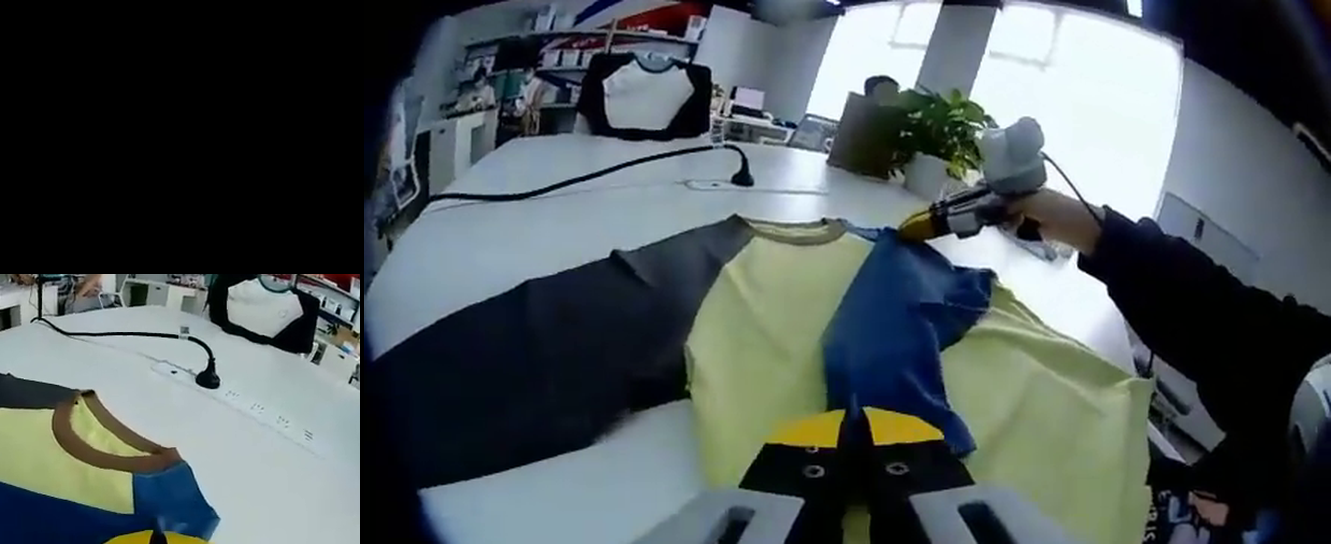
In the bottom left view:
Measured from the camera, the white table at (290, 495) is 18.7 cm away.
Measured from the camera, the brown collar at (99, 443) is 18.9 cm away.
Of the spot at pixel (331, 368) and the spot at pixel (257, 325), the camera is closer to the spot at pixel (257, 325).
Along the camera's viewing axis, the spot at pixel (84, 287) is 177.0 cm out.
